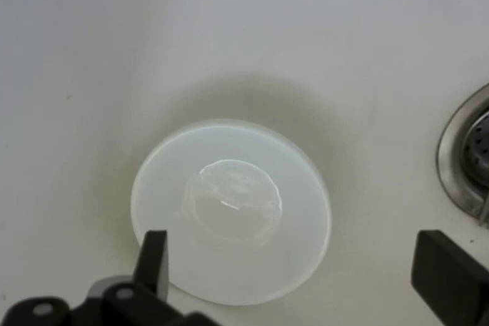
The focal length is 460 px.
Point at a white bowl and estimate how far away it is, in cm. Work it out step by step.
Location: (229, 189)
Endpoints: (173, 134), (293, 288)
Span in pixels = √((293 - 173)² + (288 - 134)²) = 195 px
Actual span ≈ 13.9 cm
Depth = focal length · actual span / span in pixels = 460 · 13.9 / 195 = 32.8 cm
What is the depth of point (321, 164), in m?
0.312
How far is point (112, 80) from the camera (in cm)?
32.1
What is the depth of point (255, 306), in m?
0.374
